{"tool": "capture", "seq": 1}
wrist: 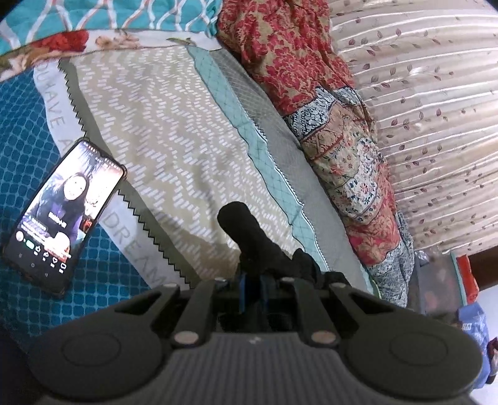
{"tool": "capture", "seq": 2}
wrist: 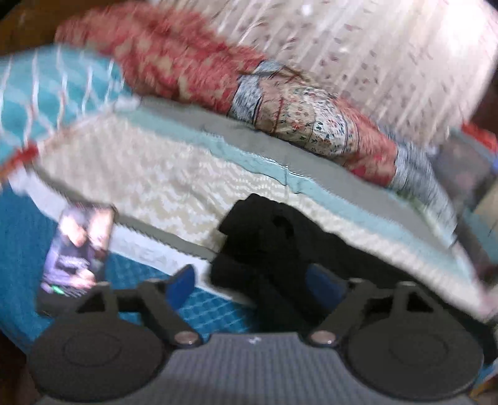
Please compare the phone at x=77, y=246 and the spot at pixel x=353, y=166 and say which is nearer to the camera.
the phone at x=77, y=246
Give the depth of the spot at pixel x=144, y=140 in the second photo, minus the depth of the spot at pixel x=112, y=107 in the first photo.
0.188 metres
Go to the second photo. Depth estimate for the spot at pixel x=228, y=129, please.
0.601 metres
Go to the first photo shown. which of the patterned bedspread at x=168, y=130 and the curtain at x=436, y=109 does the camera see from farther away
the curtain
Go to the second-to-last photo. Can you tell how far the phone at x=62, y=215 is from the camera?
0.161 metres
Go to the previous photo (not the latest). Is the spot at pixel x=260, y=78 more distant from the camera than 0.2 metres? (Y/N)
Y
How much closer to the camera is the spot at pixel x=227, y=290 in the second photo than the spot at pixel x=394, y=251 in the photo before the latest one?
0.565 metres
